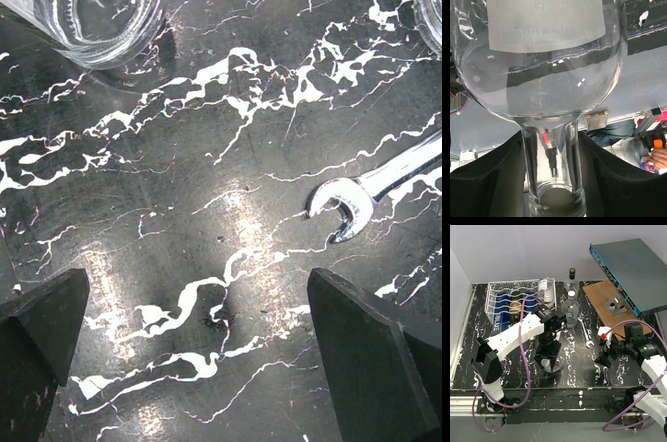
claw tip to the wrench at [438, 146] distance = 9.3 in
